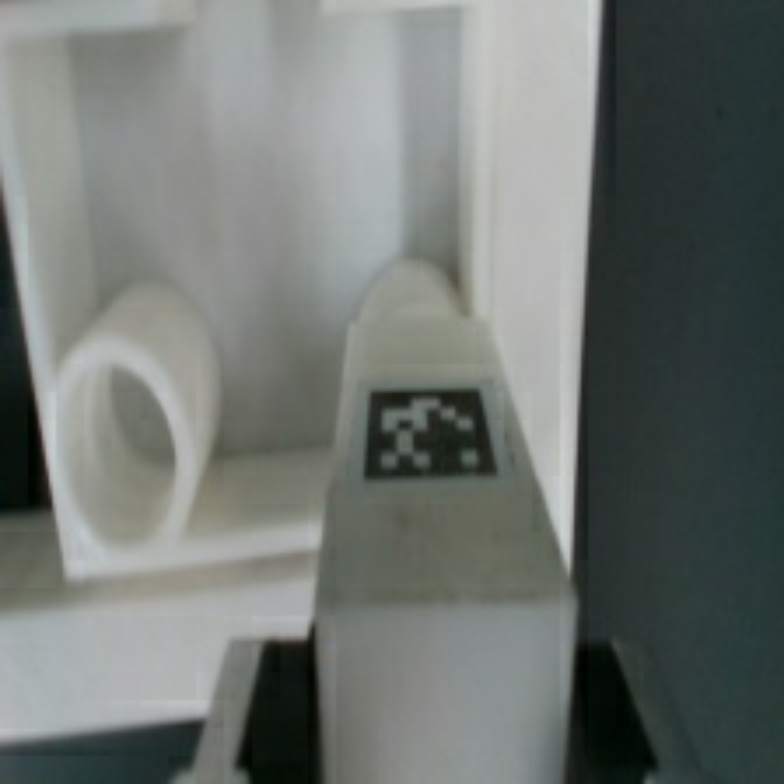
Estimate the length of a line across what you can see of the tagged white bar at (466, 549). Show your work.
Physical span ≈ 3.0 cm
Edge pixels: (323, 549), (558, 549)
Span in the image = 558 - 323 = 235 px
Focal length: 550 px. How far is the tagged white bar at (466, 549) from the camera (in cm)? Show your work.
Distance from the camera = focal length · physical span / span in the image = 550 · 3.0 / 235 = 7.0 cm
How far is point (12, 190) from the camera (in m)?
0.115
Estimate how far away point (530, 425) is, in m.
0.129
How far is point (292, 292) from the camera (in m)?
0.148
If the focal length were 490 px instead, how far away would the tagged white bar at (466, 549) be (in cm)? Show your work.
Distance from the camera = focal length · physical span / span in the image = 490 · 3.0 / 235 = 6.3 cm
